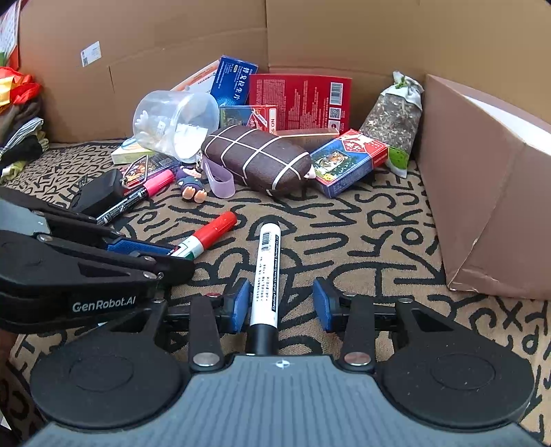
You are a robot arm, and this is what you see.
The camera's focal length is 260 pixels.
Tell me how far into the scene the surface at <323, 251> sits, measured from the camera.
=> 7.8in
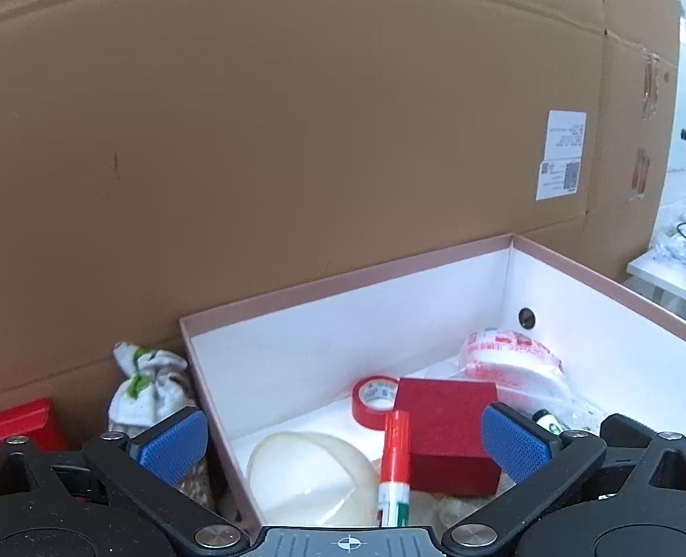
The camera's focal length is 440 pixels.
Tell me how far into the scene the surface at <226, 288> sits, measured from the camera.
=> 10.7in
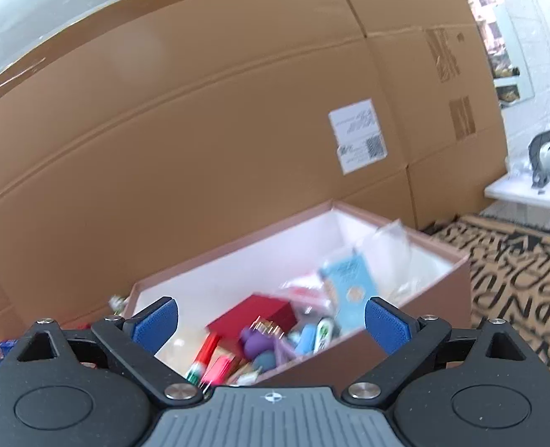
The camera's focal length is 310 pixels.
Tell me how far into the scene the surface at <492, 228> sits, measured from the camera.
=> 16.3in
